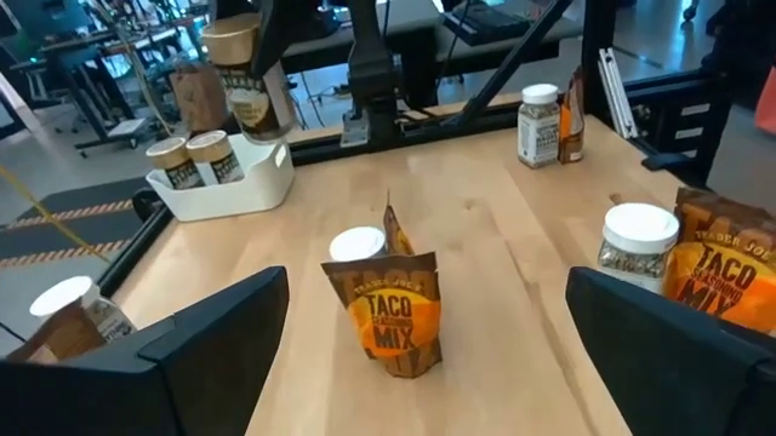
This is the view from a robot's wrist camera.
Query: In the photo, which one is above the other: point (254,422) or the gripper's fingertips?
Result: The gripper's fingertips appear above point (254,422) in the photo.
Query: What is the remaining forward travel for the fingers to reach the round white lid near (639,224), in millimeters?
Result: 154 mm ahead.
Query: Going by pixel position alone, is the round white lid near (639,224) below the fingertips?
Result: No.
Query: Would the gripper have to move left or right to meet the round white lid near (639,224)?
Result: Pretty sure it's right.
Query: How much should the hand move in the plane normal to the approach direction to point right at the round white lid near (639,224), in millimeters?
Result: Shift 159 mm right and 37 mm down.
